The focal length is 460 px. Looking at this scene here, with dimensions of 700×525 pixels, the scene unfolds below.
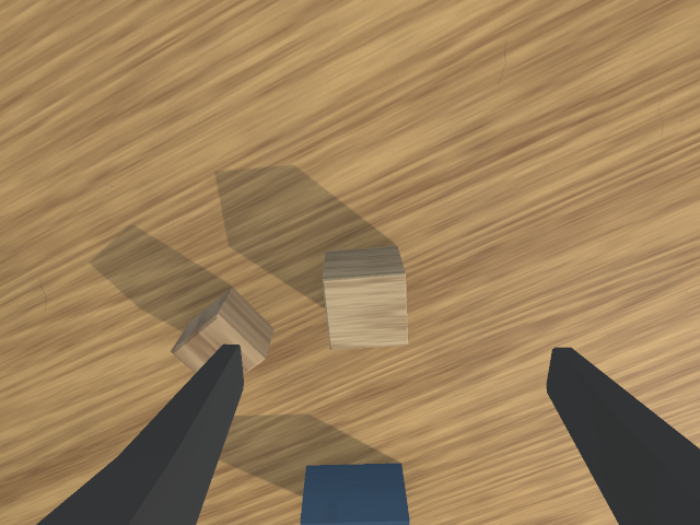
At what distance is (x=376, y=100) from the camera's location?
21.0cm

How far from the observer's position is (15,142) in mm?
216

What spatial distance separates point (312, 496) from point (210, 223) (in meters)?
0.168

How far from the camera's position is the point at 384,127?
214mm

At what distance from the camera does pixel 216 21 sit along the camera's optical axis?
0.198 m

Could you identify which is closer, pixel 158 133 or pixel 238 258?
pixel 158 133

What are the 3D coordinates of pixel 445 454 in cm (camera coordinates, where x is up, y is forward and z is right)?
(-12.0, 28.7, 6.0)

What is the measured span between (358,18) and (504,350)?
0.187 metres

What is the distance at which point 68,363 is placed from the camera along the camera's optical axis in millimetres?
261

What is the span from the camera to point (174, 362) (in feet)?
0.858

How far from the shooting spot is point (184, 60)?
8.01 inches

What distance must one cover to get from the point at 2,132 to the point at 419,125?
195 mm

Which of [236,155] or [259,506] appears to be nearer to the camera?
[236,155]

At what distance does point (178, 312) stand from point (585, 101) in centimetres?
22.9

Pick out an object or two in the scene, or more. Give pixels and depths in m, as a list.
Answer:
- cube (365,298): 0.206 m
- block (225,328): 0.216 m

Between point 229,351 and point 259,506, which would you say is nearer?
point 229,351

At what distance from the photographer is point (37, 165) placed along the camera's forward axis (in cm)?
22.0

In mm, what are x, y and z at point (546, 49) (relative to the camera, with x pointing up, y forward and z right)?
(94, 202, 87)
